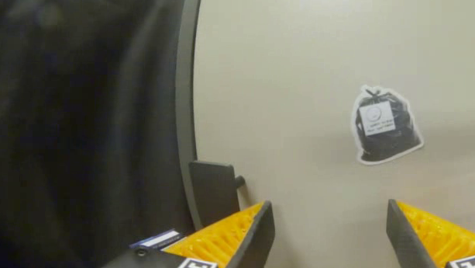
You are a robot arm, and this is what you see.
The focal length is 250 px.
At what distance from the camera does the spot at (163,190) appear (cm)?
About 85.3 centimetres from the camera.
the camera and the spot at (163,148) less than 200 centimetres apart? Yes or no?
yes
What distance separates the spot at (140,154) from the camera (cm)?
Depth: 78.6 centimetres.
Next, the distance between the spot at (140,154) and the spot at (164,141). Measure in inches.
approx 4.7 inches
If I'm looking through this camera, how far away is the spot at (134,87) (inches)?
The depth is 30.2 inches.
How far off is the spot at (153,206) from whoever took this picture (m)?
0.806 metres from the camera.
